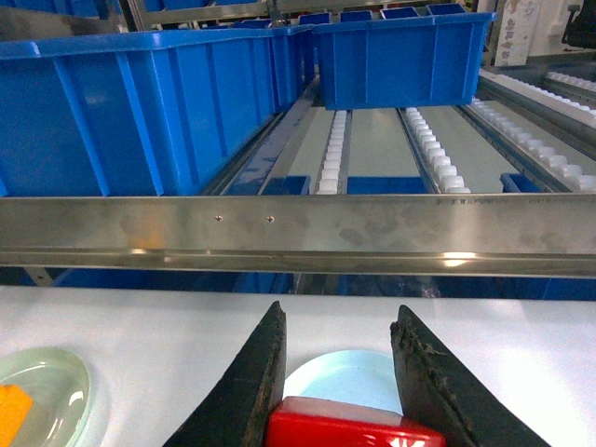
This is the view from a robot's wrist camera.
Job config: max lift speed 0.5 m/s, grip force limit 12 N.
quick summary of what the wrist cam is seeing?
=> A gripper holds a red object above a pale blue plate on a white surface, with a green plate holding an orange block at the left and metal rails and blue bins behind.
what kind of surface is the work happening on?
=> It's a plain white tabletop.
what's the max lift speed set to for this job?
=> The max lift speed is 0.5 m/s.
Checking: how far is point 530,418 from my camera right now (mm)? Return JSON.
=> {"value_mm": 357}
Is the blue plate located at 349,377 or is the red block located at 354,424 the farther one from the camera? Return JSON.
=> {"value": "blue plate"}
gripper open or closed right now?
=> Closed on a red object
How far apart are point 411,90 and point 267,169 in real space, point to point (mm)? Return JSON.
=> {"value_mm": 481}
